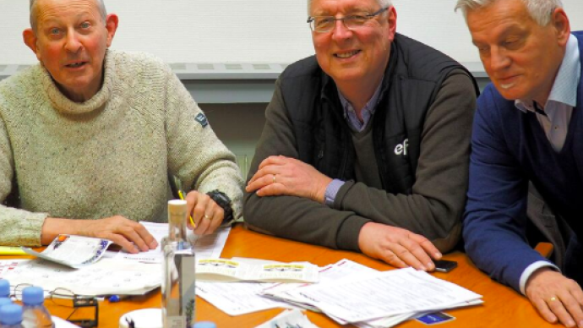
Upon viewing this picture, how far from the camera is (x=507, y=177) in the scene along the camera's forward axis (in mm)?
2279

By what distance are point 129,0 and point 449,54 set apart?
1.22 m

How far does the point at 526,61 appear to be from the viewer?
2033 mm

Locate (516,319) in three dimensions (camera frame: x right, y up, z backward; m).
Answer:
(0.44, -0.31, -1.83)

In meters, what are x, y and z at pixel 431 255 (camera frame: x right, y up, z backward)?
(0.33, -0.22, -2.19)

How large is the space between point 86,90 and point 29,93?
16 centimetres

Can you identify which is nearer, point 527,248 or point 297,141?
point 527,248

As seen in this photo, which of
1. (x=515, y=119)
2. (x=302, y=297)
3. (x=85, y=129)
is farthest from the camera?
(x=85, y=129)

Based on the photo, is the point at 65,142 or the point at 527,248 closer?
the point at 527,248

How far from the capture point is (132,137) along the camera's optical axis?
2653mm

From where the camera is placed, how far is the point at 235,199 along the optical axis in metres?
2.54

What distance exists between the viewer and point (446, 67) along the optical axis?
2.50 m

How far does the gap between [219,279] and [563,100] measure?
850 millimetres

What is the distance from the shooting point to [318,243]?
2330mm

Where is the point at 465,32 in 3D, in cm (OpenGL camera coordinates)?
(67, 50, -359)

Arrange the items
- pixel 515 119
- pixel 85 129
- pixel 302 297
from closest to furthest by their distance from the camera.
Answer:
pixel 302 297
pixel 515 119
pixel 85 129

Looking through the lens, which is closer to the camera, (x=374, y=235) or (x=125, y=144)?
(x=374, y=235)

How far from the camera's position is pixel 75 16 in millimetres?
2478

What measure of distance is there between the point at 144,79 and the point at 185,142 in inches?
8.6

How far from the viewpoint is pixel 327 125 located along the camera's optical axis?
8.50 ft

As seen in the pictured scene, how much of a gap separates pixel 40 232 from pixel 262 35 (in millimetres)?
1467

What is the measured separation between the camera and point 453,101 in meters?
2.43

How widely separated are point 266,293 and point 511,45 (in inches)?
29.9
